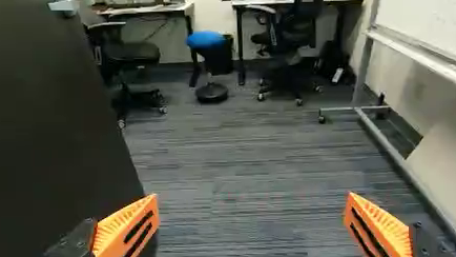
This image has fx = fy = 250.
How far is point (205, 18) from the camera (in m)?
2.859
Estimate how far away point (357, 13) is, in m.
2.459
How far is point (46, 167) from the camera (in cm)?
50.9
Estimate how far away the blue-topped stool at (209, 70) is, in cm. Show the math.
True span ≈ 61.1 cm
Opposite edges: (209, 31), (209, 102)
Span in the image = 102 − 31 = 71 px
Depth = focal length × true span / span in the image = 250 × 61.1 / 71 = 215.1 cm
